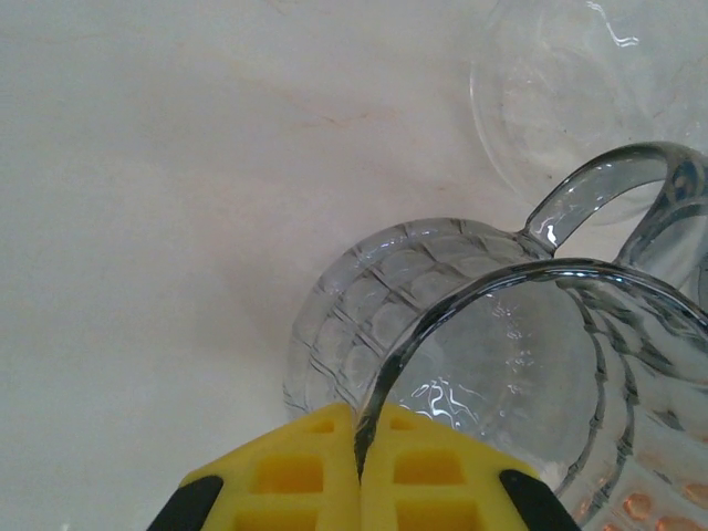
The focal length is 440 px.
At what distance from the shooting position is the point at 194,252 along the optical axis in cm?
15.1

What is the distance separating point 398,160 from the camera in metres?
0.174

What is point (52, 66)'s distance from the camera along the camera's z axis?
0.142 m

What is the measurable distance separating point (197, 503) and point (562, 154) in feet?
0.640

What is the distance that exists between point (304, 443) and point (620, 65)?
227 mm

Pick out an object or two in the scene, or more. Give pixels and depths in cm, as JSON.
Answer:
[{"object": "grey dripper", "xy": [531, 366], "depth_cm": 15.7}]

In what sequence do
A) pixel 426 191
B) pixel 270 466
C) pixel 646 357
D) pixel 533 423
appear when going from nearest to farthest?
1. pixel 270 466
2. pixel 646 357
3. pixel 533 423
4. pixel 426 191

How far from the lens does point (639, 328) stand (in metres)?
0.129

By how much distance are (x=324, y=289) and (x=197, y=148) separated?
0.067m

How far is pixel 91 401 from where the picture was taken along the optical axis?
0.458 ft

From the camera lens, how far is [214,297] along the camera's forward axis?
15.2cm

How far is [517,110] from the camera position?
188mm

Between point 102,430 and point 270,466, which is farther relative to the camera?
point 102,430

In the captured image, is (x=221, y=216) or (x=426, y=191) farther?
(x=426, y=191)

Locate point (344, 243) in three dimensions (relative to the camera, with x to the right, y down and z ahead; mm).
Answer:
(-4, -8, 166)

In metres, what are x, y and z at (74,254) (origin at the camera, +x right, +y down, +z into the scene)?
(-0.091, -0.003, 0.141)

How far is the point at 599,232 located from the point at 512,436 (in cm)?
10.4

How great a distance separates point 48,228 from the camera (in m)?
0.139
